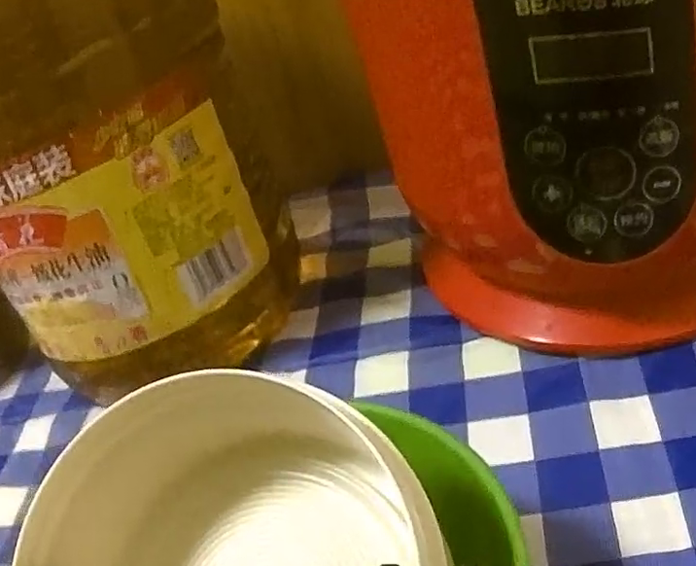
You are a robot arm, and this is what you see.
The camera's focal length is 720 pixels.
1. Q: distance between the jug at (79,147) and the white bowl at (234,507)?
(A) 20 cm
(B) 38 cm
A
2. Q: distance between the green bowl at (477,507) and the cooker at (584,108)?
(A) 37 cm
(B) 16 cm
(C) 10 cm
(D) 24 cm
B
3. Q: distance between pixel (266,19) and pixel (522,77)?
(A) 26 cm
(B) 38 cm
A
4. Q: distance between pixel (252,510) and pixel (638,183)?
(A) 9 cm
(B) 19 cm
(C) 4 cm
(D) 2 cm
B
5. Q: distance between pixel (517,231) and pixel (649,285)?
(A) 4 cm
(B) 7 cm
B
